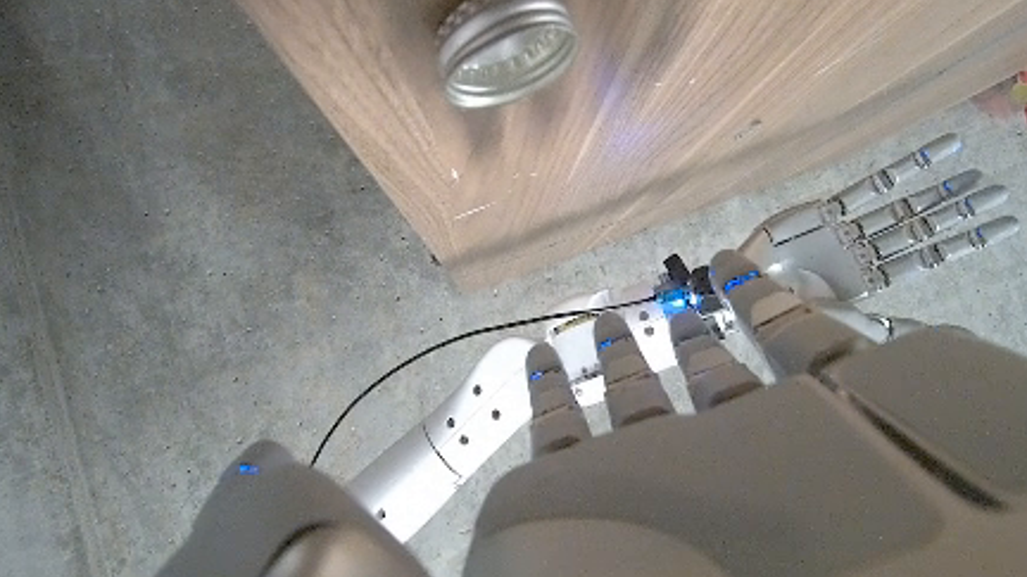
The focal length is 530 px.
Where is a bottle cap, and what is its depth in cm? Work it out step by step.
Pixel: (505, 43)
Edges: (441, 67), (569, 16)
Span in the image = √((569 - 441)² + (67 - 16)²) = 138 px
Actual span ≈ 3.4 cm
Distance from the camera = focal length · actual span / span in the image = 530 · 3.4 / 138 = 13.1 cm
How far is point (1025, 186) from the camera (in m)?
0.914
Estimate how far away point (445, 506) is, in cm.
83.7
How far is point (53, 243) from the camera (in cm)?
84.6
